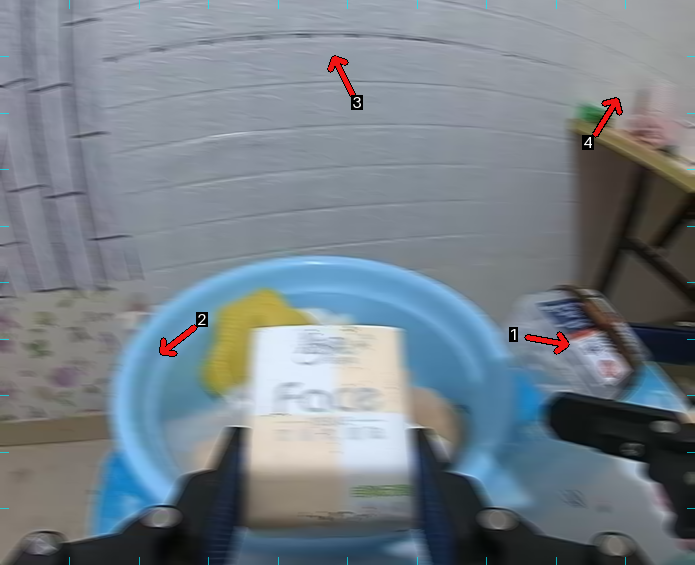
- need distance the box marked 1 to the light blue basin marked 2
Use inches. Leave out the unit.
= 9.6
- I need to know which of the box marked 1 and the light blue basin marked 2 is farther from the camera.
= light blue basin
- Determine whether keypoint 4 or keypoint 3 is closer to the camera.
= keypoint 3
